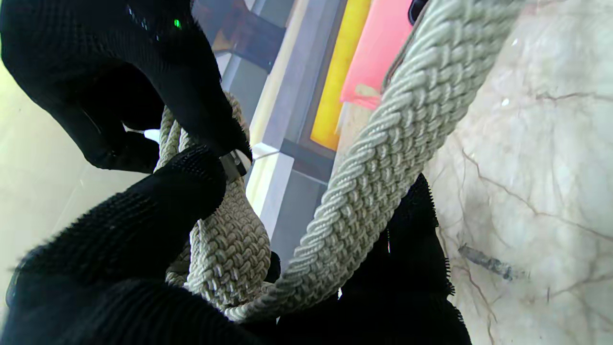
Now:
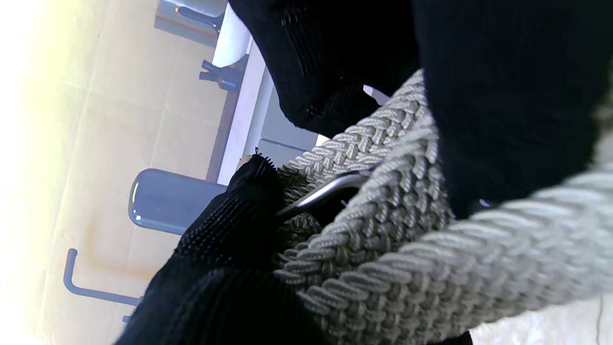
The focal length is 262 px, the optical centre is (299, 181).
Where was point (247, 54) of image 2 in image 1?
hidden
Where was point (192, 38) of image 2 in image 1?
hidden
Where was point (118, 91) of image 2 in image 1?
[28, 165]
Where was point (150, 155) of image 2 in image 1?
[50, 231]
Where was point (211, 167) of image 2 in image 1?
hidden
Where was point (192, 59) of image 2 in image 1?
hidden
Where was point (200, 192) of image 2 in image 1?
hidden
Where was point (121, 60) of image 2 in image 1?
[40, 136]
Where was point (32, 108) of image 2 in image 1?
out of view
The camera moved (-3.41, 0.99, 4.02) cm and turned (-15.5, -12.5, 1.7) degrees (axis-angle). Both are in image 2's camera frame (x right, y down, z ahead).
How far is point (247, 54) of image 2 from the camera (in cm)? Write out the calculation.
In image 1: hidden, so can't triangulate
Depth by eye ≈ 38.7 cm
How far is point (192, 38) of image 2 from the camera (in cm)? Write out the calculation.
In image 1: hidden, so can't triangulate
Depth by eye ≈ 37.2 cm
